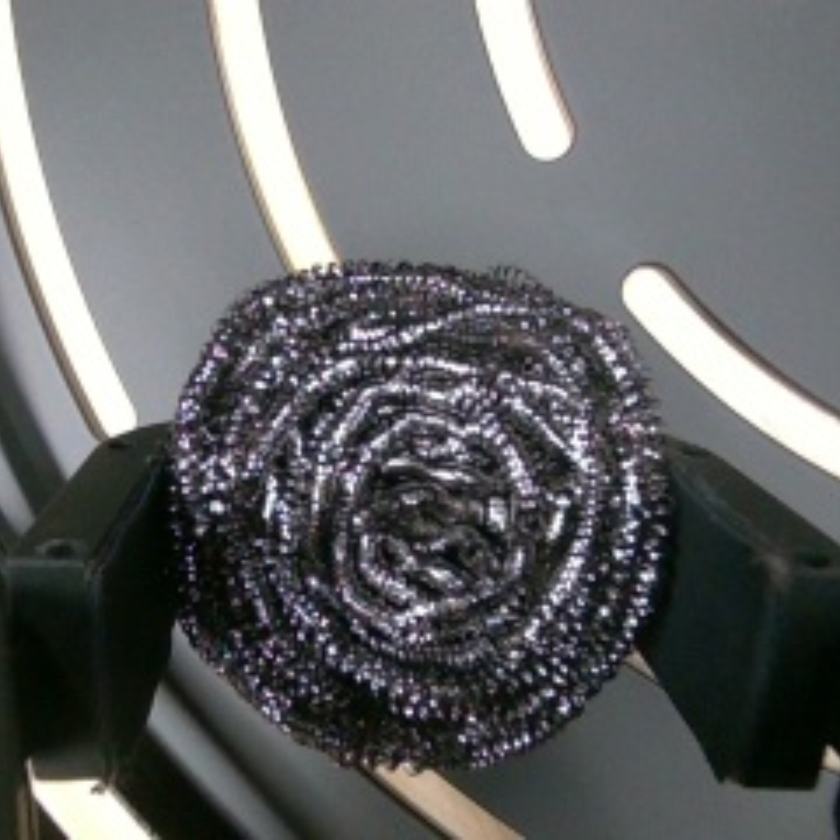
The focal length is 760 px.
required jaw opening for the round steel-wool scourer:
5.3 cm.
